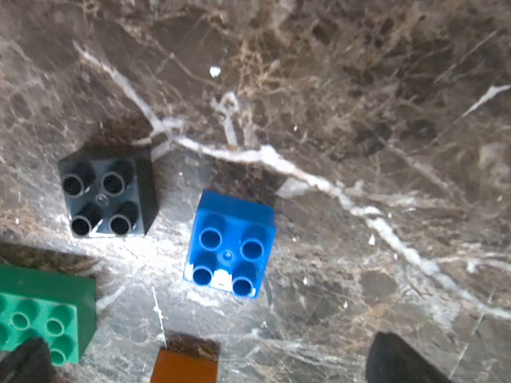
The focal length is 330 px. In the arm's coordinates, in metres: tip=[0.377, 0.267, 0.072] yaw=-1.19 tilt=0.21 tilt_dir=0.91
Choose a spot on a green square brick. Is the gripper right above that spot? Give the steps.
Green square brick: pixel (6, 305)
Spot straight below the gripper: (224, 271)
Offset right in the picture ≈ -0.101 m
Offset up in the picture ≈ -0.026 m
Picture right, in the arm's axes = (cos(yaw), sin(yaw)) = (cos(-1.19), sin(-1.19)) = (0.372, -0.928)
Picture up, in the arm's axes = (-sin(yaw), cos(yaw)) = (0.928, 0.372)
Move = offset right × picture right + offset up × picture up = -0.101 × (0.372, -0.928) + (-0.026) × (0.928, 0.372) = (-0.062, 0.084) m
Goal = tip + move = (0.377, 0.267) + (-0.062, 0.084) = (0.315, 0.351) m
Length of the move = √((-0.062)² + 0.084²) = 0.104 m
Lined up (within 0.02 m)? 0.104 ≥ 0.02, so no
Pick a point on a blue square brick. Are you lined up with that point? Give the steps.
Blue square brick: pixel (234, 226)
Spot straight below the gripper: (224, 271)
Offset right in the picture ≈ 0.003 m
Offset up in the picture ≈ 0.018 m
Picture right, in the arm's axes = (cos(yaw), sin(yaw)) = (cos(-1.19), sin(-1.19)) = (0.372, -0.928)
Picture up, in the arm's axes = (-sin(yaw), cos(yaw)) = (0.928, 0.372)
Move = offset right × picture right + offset up × picture up = 0.003 × (0.372, -0.928) + 0.018 × (0.928, 0.372) = (0.018, 0.004) m
Goal = tip + move = (0.377, 0.267) + (0.018, 0.004) = (0.395, 0.271) m
Length of the move = √(0.018² + 0.004²) = 0.018 m
Lined up (within 0.02 m)? 0.018 < 0.02, so yes
